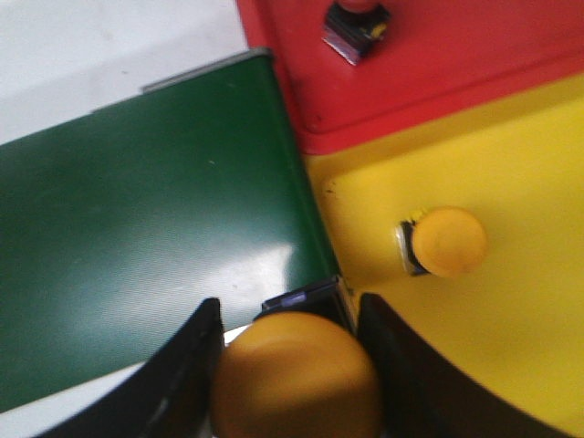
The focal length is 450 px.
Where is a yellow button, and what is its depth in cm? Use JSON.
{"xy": [449, 239], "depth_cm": 23.4}
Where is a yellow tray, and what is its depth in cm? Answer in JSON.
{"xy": [504, 160], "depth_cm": 31.2}
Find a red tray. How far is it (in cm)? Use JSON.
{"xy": [449, 57], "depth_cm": 32.7}
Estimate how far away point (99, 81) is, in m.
0.345
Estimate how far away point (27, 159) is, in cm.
26.6
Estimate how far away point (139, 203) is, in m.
0.258
